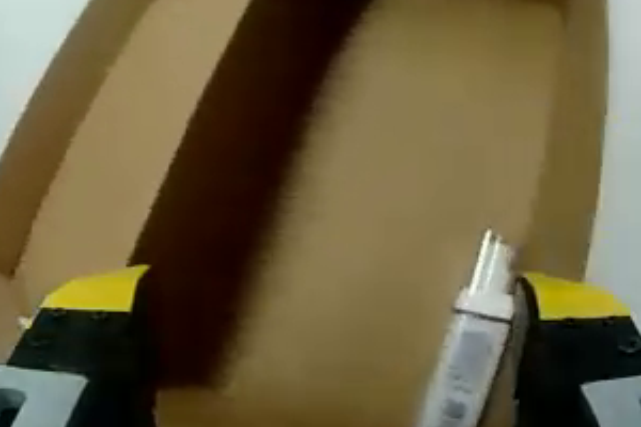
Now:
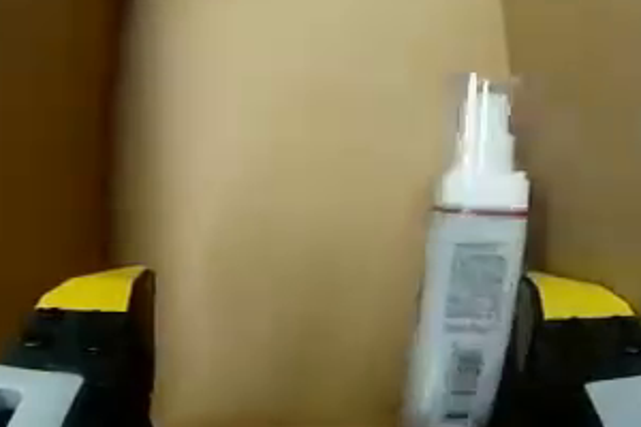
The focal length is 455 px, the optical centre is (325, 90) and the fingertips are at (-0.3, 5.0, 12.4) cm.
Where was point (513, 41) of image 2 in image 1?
[535, 214]
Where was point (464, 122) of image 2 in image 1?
[478, 259]
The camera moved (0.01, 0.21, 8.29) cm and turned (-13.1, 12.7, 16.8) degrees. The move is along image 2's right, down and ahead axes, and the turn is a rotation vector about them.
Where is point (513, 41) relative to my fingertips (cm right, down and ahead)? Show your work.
In image 1: (535, 214)
Lens distortion: too large to triangulate
Estimated depth ≈ 14.9 cm
Right of the camera ≈ 6.6 cm
Down from the camera ≈ -1.7 cm
Offset = (right, down, depth) - fingertips = (6.6, -1.7, 14.9) - (-0.3, 5.0, 12.4) = (6.9, -6.7, 2.5) cm
Is that point where the fingertips would close? no
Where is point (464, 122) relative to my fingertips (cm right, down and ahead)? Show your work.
In image 1: (478, 259)
Lens distortion: too large to triangulate
Estimated depth ≈ 12.9 cm
Right of the camera ≈ 4.1 cm
Down from the camera ≈ 1.0 cm
Offset = (right, down, depth) - fingertips = (4.1, 1.0, 12.9) - (-0.3, 5.0, 12.4) = (4.4, -4.0, 0.5) cm
Is that point where the fingertips would close? no
